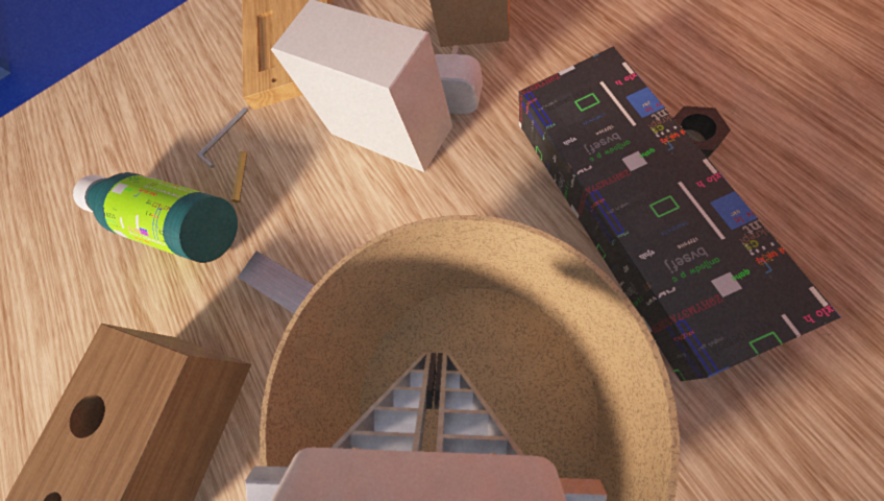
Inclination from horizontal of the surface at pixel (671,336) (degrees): 90
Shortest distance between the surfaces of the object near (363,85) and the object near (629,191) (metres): 0.051
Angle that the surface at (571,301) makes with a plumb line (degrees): 12
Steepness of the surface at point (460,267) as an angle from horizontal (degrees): 77
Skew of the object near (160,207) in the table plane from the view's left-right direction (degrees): 20
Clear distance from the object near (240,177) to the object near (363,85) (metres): 0.075
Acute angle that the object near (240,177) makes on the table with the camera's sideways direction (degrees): 88
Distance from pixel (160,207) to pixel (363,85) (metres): 0.168
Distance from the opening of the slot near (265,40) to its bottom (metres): 0.003
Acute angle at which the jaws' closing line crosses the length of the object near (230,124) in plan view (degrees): 52
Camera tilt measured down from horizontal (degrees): 67
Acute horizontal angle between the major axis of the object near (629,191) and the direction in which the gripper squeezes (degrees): 65
